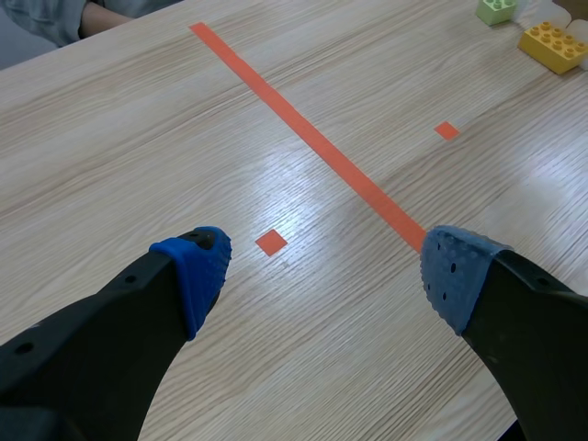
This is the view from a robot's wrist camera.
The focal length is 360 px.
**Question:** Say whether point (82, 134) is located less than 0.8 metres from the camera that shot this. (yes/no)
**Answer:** Yes.

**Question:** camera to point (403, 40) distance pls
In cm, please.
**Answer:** 41.8 centimetres.

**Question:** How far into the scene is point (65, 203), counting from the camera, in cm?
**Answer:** 32.6 centimetres.

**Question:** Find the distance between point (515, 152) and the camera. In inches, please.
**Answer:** 13.3 inches.

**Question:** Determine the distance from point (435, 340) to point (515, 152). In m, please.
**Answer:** 0.201 metres.

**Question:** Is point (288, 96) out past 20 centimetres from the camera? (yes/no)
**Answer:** Yes.

